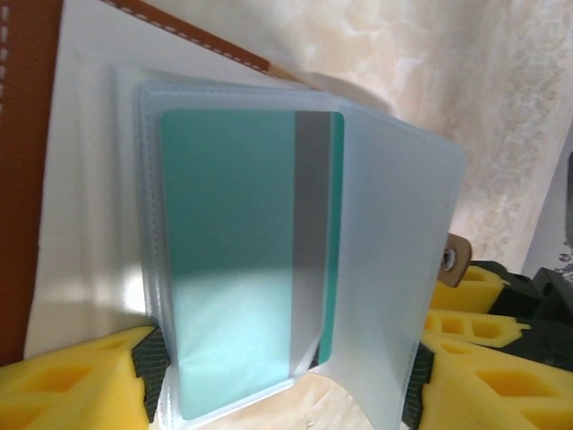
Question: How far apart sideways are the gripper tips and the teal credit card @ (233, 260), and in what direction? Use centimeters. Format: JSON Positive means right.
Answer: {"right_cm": -1.4}

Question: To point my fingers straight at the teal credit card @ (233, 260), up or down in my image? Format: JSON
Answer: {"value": "up"}

